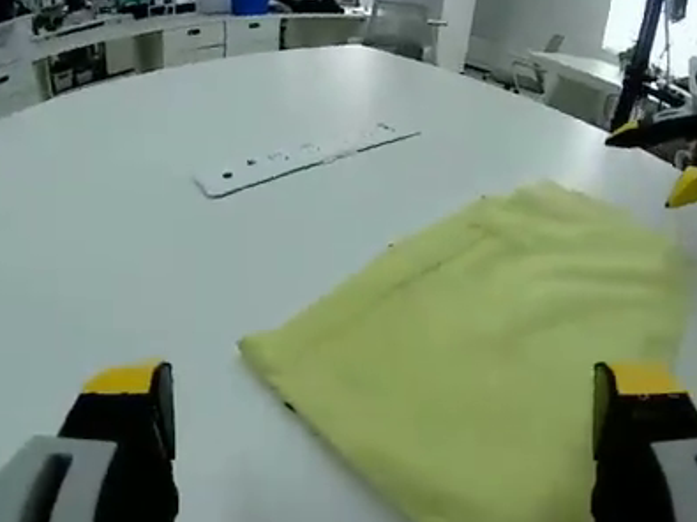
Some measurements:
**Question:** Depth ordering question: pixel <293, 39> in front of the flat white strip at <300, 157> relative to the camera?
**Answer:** no

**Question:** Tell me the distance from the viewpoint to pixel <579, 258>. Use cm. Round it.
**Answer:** 28 cm

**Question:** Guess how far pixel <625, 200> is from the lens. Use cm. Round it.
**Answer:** 38 cm

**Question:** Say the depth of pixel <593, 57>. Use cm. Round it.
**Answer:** 333 cm

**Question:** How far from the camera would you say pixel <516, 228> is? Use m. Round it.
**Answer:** 0.30 m

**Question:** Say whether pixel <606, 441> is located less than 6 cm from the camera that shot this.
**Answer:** no

